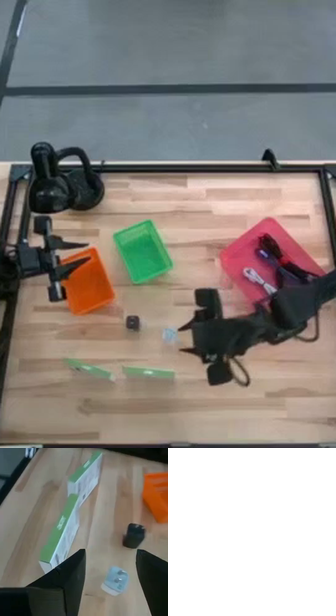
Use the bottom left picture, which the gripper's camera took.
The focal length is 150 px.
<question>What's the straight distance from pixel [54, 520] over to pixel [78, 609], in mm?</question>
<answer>approx 250 mm</answer>
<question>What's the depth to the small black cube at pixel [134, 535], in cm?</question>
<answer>I'd estimate 26.4 cm.</answer>
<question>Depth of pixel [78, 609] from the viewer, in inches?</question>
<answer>About 3.4 in.</answer>
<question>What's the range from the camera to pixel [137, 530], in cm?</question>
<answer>Looks like 26.9 cm.</answer>
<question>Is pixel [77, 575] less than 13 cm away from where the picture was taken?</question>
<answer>Yep.</answer>
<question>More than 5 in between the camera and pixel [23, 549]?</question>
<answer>Yep.</answer>
